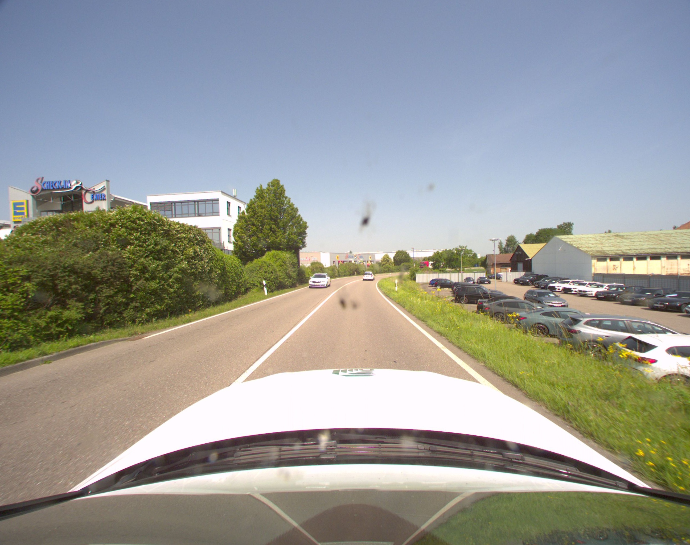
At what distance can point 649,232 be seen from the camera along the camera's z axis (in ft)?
131

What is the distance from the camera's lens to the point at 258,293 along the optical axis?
17004 mm

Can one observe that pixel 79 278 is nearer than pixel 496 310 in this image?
Yes

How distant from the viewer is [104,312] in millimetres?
6699

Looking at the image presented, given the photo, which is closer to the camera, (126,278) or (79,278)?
(79,278)

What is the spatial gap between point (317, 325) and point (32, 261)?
20.9 feet

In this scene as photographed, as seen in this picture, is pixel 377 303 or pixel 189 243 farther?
pixel 377 303

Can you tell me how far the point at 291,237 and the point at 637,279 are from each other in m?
38.9

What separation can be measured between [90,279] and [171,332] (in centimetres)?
235

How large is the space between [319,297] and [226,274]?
5571 millimetres

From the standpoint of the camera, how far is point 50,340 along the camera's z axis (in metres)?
5.51

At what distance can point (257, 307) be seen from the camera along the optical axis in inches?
460

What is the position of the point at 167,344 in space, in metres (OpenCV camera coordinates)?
(-4.05, 1.61, 5.74)

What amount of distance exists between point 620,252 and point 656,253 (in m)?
3.28

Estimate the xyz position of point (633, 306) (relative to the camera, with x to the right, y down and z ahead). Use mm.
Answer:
(23862, 2966, 21742)

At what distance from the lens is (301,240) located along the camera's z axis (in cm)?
2710

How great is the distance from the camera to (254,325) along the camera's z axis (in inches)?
307

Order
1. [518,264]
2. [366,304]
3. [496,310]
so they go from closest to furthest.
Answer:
[366,304] < [496,310] < [518,264]

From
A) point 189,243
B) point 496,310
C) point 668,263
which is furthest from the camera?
point 668,263

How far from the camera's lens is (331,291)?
2132cm

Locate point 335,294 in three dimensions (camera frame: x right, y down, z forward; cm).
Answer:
(-100, 166, 1831)

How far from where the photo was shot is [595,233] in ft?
140

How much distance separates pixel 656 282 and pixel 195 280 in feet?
140
